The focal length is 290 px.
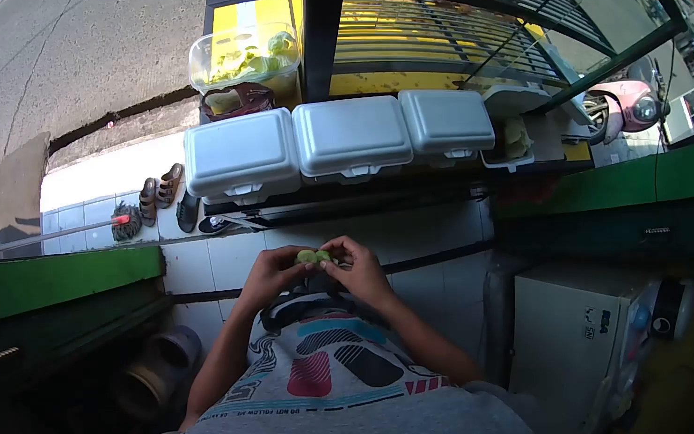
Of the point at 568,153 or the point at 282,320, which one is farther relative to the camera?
the point at 568,153

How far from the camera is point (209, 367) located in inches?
14.28

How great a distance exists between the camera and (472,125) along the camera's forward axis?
18.49 inches

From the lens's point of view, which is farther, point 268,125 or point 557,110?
point 557,110

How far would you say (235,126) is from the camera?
41.1 cm

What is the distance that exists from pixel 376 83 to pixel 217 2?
0.498 metres

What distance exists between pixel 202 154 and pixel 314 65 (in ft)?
0.718

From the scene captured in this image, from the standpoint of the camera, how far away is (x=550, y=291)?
41.47 inches

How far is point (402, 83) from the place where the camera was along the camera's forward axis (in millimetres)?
566

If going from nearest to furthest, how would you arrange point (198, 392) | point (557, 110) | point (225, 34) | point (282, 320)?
1. point (198, 392)
2. point (282, 320)
3. point (225, 34)
4. point (557, 110)

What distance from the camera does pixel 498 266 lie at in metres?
1.477

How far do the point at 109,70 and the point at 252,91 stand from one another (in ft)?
6.002

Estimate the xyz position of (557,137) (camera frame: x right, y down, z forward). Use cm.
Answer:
(61.7, -21.9, 64.2)

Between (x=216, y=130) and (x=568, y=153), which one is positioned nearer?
(x=216, y=130)

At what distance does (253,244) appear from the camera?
1304mm

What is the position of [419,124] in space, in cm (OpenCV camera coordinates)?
(12.5, -15.3, 45.9)

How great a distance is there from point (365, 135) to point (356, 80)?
195 millimetres

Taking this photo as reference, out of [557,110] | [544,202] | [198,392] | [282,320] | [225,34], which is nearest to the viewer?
[198,392]

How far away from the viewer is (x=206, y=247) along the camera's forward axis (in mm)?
1270

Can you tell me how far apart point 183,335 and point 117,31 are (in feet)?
7.086

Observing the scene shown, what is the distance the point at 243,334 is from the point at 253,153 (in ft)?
0.907

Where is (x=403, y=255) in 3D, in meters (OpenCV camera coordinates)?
(0.288, 0.196, 1.430)

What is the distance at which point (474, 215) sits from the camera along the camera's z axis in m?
1.488
